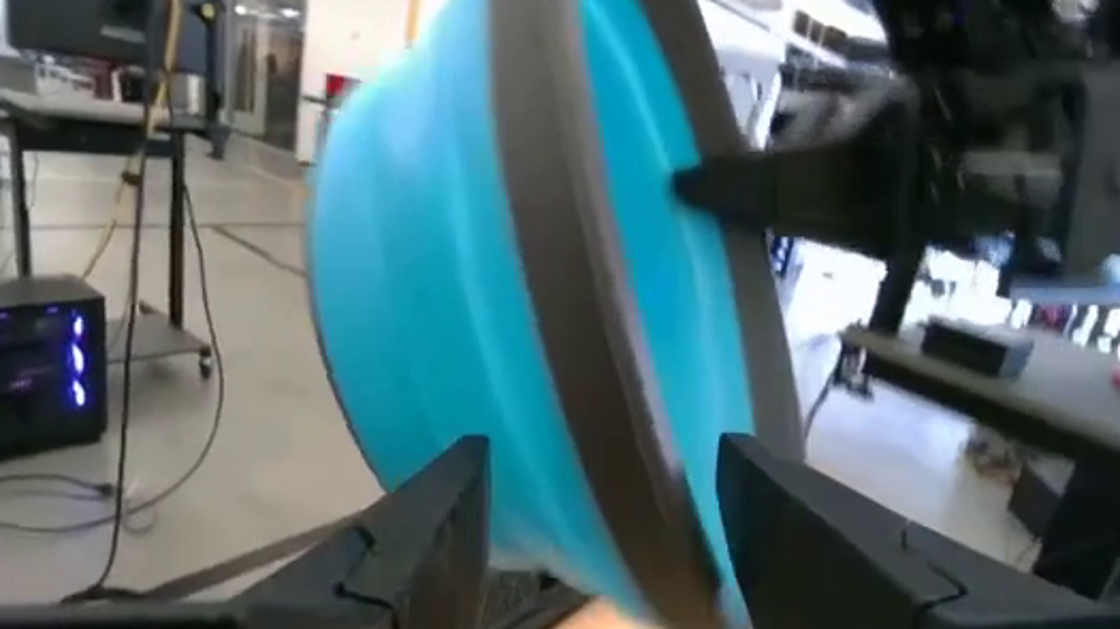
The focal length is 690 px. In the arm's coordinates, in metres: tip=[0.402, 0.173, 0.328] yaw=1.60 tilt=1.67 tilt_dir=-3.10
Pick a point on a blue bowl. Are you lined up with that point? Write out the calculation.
Blue bowl: pixel (532, 291)
Spot straight below the gripper: (580, 539)
Offset right in the picture: about -0.015 m
Offset up in the picture: about -0.006 m (measured parallel to the ground, though from here the point appears above the landing spot)
Picture right, in the arm's axes = (cos(yaw), sin(yaw)) = (cos(1.60), sin(1.60)) = (-0.029, 1.000)
Picture up, in the arm's axes = (-sin(yaw), cos(yaw)) = (-1.000, -0.029)
Move = offset right * picture right + offset up * picture up = -0.015 * (-0.029, 1.000) + (-0.006) * (-1.000, -0.029) = (0.006, -0.015) m
Goal = tip + move = (0.402, 0.173) + (0.006, -0.015) = (0.408, 0.158) m
Distance to move = sqrt(0.006^2 + (-0.015)^2) = 0.016 m
Lined up (within 0.02 m)? 0.016 < 0.02, so yes
